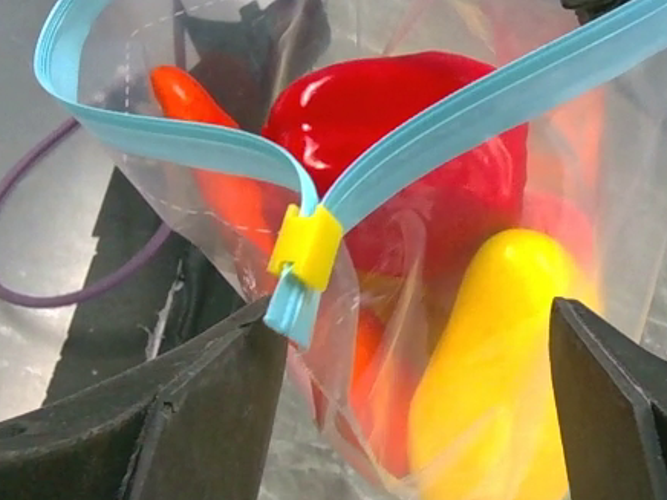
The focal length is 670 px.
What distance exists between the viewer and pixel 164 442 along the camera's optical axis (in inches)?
3.60

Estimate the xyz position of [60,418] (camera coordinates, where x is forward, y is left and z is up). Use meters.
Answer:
(0.090, 0.033, -0.021)

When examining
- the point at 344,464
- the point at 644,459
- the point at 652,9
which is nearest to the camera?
the point at 644,459

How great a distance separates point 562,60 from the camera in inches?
4.73

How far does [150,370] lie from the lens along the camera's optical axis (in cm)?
10.8

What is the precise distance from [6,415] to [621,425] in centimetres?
42.5

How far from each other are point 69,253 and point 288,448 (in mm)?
202

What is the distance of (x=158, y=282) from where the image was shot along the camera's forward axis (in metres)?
0.485

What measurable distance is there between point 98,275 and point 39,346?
0.057m

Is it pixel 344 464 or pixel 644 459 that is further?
pixel 344 464

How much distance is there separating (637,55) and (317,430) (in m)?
0.368

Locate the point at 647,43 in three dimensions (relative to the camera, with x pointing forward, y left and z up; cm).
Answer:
(12.4, -6.3, 4.2)

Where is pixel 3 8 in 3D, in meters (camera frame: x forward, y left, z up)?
(0.593, 0.269, 0.201)

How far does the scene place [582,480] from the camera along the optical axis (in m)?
0.112

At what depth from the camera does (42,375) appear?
17.63 inches

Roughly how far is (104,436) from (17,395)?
40.1 cm

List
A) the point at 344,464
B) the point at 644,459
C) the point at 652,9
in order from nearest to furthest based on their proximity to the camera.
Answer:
1. the point at 644,459
2. the point at 652,9
3. the point at 344,464

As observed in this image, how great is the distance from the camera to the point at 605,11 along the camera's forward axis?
14.3 cm

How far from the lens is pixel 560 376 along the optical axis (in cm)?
13.1

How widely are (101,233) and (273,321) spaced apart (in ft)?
1.334

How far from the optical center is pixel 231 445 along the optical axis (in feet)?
0.391
